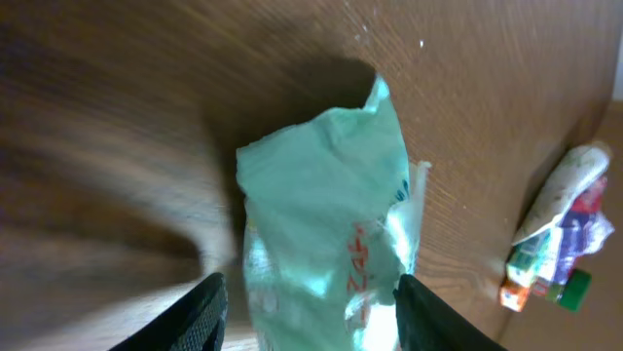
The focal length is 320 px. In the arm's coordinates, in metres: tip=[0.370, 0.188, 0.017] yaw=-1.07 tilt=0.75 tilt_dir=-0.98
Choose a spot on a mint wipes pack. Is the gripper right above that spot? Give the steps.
Mint wipes pack: pixel (332, 185)
Where the gripper would land: (308, 290)
Offset right in the picture ~ 0.010 m
Offset up in the picture ~ 0.031 m
Picture right, in the arm's axes = (cos(yaw), sin(yaw)) = (cos(-1.07), sin(-1.07)) = (0.480, -0.877)
Picture up, in the arm's axes = (-sin(yaw), cos(yaw)) = (0.877, 0.480)
Move = offset right * picture right + offset up * picture up = 0.010 * (0.480, -0.877) + 0.031 * (0.877, 0.480) = (0.032, 0.006) m
Goal = tip + move = (0.370, 0.188) + (0.032, 0.006) = (0.402, 0.194) m
Distance to move = sqrt(0.032**2 + 0.006**2) = 0.033 m
Lined up (within 0.02 m)? 0.033 >= 0.02, so no
